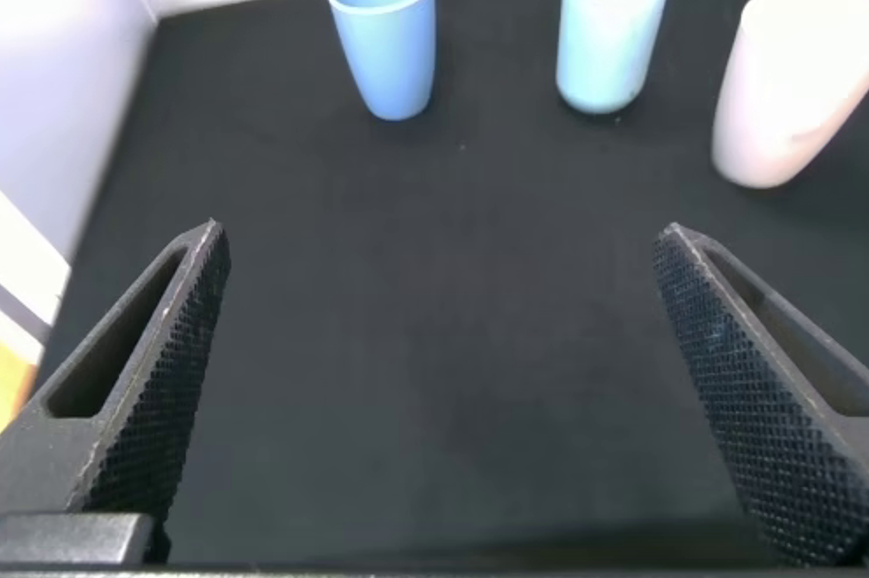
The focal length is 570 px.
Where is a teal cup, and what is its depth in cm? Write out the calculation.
Location: (612, 32)
Edges: (560, 31), (656, 38)
Span in the image = √((656 - 560)² + (38 - 31)²) = 96 px
True span ≈ 6.5 cm
Distance from the camera = focal length × true span / span in the image = 570 × 6.5 / 96 = 38.6 cm
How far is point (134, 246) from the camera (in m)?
0.428
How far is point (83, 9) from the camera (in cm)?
53.1
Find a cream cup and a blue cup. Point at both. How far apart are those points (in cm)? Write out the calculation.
Cream cup: pixel (803, 81), depth ≈ 30.9 cm
Blue cup: pixel (384, 37), depth ≈ 40.2 cm
Offset in the image plane ≈ 24.0 cm
Depth offset = 40.2 - 30.9 = 9.3 cm
Straight-line distance = √(offset in the image plane² + depth offset²) = √(24.0² + 9.3²) = 25.7 cm
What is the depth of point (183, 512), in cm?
29.6
